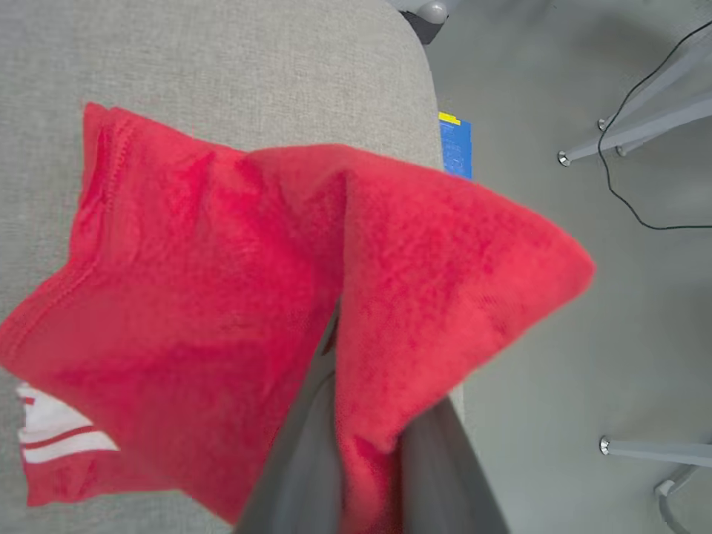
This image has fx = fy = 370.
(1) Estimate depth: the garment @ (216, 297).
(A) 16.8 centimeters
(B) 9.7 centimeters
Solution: A
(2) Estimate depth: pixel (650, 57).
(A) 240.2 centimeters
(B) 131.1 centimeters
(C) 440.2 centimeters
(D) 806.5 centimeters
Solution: B
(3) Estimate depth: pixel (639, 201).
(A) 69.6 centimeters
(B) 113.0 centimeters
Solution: B
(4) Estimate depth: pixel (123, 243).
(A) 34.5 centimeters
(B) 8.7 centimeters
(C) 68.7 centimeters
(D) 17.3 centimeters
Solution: D
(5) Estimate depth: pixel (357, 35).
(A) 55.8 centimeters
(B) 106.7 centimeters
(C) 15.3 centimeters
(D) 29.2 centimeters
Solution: D
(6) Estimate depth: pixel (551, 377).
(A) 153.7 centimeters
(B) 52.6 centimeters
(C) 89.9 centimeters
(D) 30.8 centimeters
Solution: C
